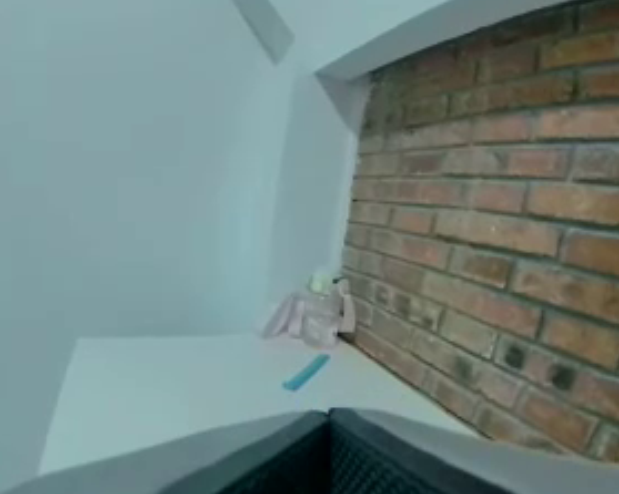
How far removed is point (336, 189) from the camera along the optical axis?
85.5 centimetres

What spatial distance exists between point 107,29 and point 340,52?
57.3cm

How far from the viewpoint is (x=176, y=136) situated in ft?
2.599

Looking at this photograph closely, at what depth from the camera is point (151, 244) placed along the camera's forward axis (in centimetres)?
79.9

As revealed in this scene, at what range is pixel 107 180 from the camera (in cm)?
73.7

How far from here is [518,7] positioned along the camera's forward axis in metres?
0.379

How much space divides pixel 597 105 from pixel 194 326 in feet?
3.153

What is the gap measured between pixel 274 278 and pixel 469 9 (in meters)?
0.681

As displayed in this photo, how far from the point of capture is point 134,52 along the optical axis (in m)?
0.714

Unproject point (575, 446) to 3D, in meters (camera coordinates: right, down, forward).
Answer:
(0.349, 0.266, 0.325)

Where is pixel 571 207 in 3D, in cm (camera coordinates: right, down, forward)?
(35.6, -5.6, 38.0)

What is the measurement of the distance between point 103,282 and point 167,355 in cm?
29.7

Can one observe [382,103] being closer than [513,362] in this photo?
No

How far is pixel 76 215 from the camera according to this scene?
0.717 metres

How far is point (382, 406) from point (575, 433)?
0.306 metres

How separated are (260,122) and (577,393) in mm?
894

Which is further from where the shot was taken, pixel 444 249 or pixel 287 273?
pixel 287 273

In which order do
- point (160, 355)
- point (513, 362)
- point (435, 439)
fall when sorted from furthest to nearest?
point (160, 355), point (513, 362), point (435, 439)

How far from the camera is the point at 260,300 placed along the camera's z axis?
2.741 ft

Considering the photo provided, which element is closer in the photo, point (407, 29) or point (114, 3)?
point (407, 29)

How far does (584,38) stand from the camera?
35.2cm

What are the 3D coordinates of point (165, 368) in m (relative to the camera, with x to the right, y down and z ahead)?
(-0.264, 0.221, 0.567)

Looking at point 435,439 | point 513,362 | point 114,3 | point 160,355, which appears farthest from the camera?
point 114,3
